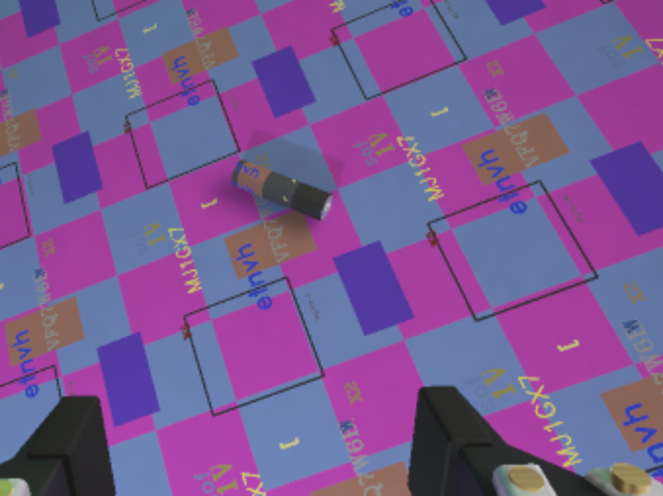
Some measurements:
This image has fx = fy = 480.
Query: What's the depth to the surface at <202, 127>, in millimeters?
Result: I'd say 340 millimeters.
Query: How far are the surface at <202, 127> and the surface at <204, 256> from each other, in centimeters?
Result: Just about 9.8 centimeters.
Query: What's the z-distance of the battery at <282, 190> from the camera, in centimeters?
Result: Depth: 30.1 centimeters.
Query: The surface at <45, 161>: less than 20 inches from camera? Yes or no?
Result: Yes
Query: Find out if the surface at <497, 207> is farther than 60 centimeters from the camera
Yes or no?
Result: No
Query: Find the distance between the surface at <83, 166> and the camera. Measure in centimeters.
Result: I'd say 33.4 centimeters.
